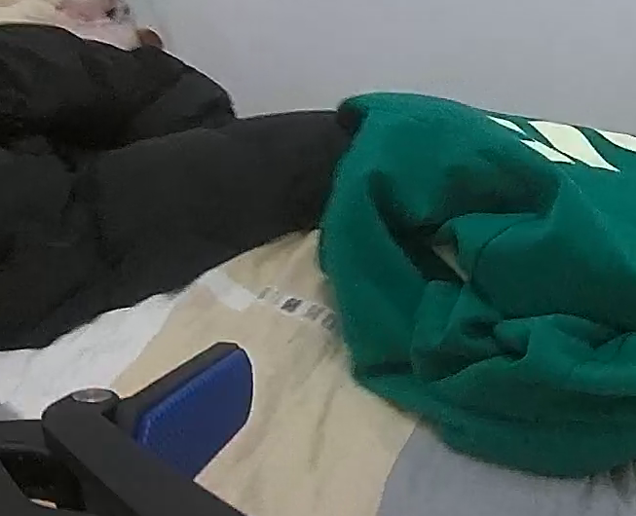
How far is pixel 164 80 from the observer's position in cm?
96.1

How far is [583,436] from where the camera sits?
0.455m

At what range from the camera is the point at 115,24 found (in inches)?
78.04

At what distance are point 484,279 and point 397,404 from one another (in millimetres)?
121

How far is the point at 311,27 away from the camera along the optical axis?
1933mm

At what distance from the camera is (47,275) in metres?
0.614

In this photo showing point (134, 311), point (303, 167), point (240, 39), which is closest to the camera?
point (134, 311)

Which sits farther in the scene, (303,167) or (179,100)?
(179,100)

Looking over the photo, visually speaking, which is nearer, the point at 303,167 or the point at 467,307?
the point at 467,307

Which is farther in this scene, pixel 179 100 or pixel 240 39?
pixel 240 39

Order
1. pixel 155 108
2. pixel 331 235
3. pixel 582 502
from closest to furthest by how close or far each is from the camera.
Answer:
pixel 582 502, pixel 331 235, pixel 155 108

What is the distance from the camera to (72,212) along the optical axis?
2.176ft

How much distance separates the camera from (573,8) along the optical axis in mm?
1670

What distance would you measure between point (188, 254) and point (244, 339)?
0.391 ft

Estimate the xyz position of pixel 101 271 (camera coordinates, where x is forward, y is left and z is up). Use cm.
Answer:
(64.6, 19.7, -1.4)

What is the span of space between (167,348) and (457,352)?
9.84 inches

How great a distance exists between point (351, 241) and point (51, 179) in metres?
0.316

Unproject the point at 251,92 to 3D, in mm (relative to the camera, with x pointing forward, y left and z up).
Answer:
(2078, 200, 469)

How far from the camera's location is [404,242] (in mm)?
548

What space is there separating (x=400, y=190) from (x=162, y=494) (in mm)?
465

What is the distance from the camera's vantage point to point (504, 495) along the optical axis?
457 mm

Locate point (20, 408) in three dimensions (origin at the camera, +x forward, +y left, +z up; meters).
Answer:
(0.544, 0.241, -0.120)

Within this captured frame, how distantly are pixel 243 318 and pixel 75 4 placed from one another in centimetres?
172.0
